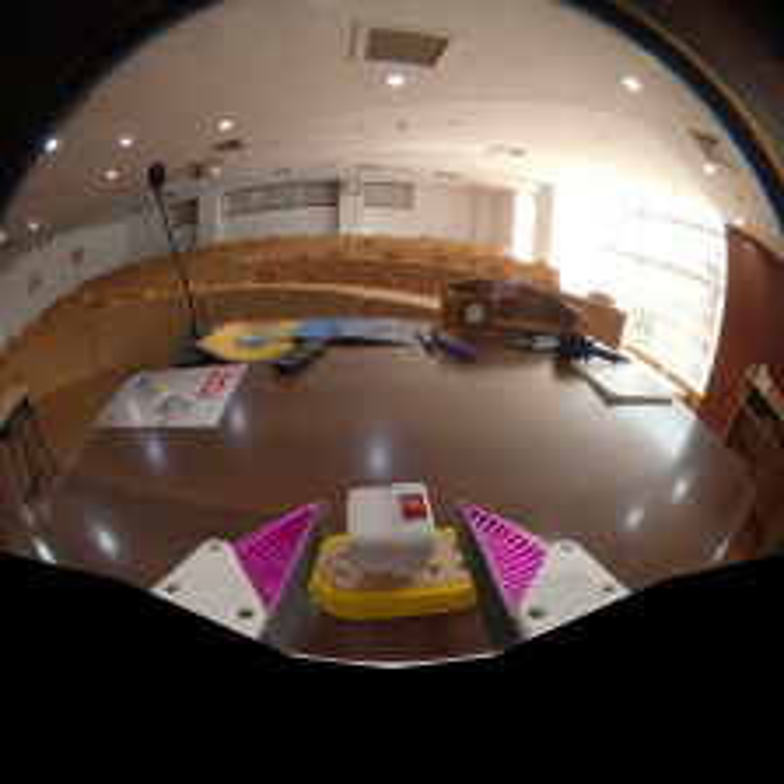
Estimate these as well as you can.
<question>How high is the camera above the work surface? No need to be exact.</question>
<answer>The camera is at 9 inches.</answer>
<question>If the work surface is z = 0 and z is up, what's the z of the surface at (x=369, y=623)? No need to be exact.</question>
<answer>It's 0 inches up.</answer>
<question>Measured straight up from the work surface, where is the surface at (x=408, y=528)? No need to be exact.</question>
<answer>It's 4 inches up.</answer>
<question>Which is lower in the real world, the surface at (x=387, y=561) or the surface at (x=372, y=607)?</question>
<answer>The surface at (x=372, y=607) is lower.</answer>
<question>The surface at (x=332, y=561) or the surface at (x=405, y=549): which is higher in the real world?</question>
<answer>It's the surface at (x=405, y=549).</answer>
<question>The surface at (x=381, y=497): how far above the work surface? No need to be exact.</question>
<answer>Its height is 4 inches.</answer>
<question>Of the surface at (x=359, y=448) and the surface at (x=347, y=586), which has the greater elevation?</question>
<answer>It's the surface at (x=347, y=586).</answer>
